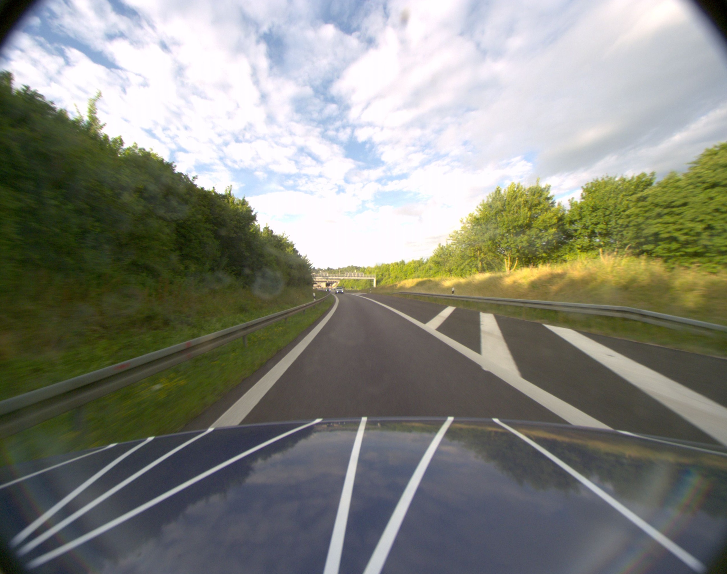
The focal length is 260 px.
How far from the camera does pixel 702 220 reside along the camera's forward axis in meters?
8.71

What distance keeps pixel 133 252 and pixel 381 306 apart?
48.9ft

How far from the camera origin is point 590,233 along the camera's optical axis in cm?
2157

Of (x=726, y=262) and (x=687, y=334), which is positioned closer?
(x=687, y=334)

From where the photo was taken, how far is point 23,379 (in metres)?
4.09

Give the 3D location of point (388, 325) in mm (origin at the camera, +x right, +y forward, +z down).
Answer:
(992, 10752, 1491)

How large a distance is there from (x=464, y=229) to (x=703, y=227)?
24.1 metres

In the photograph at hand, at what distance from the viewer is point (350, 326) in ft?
36.2

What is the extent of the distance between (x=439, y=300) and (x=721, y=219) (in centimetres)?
1433

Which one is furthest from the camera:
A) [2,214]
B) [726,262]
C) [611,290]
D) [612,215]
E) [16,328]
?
[612,215]

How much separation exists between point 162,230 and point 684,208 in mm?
19539

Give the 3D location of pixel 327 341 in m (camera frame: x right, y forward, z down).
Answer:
(-1.18, 8.07, 1.63)

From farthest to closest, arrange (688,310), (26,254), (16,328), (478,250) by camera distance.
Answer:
(478,250), (688,310), (26,254), (16,328)

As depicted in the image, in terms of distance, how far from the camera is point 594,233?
2412cm

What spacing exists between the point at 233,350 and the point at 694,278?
16.4 metres

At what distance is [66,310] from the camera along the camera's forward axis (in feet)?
18.5

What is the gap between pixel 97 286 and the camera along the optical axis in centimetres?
745

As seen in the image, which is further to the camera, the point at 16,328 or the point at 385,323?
the point at 385,323

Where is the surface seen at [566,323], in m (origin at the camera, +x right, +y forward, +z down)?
(6.73, 8.54, 1.13)

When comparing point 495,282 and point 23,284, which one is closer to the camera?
point 23,284

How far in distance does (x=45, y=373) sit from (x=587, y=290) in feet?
59.8

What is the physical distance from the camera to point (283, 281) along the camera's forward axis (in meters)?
26.9

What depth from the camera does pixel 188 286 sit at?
1159 centimetres
